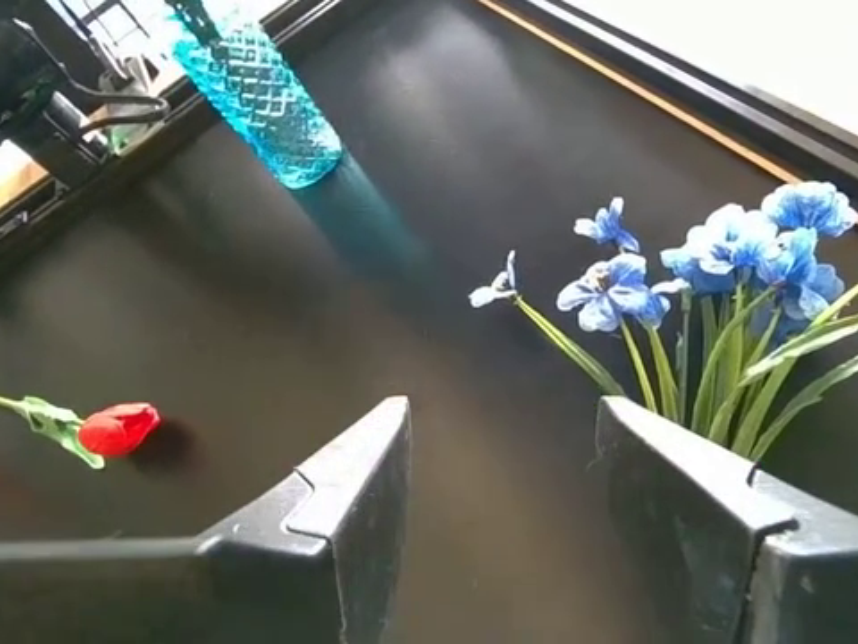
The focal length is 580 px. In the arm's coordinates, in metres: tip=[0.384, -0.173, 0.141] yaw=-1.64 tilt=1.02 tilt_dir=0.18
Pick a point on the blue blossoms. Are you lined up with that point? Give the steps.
Blue blossoms: at (737, 253)
Spot straight below the gripper: (626, 575)
Error right in the image ≈ 0.064 m
Error up in the image ≈ 0.102 m
Image right, in the arm's axes = (cos(yaw), sin(yaw)) = (cos(-1.64), sin(-1.64)) = (-0.069, -0.998)
Image up, in the arm's axes = (-sin(yaw), cos(yaw)) = (0.998, -0.069)
Move = error right × image right + error up × image up = 0.064 × (-0.069, -0.998) + 0.102 × (0.998, -0.069) = (0.097, -0.071) m
Target = tip + move = (0.384, -0.173) + (0.097, -0.071) = (0.481, -0.244) m
Distance to move = √(0.097² + (-0.071)²) = 0.120 m
Lined up (within 0.02 m)? 0.120 ≥ 0.02, so no
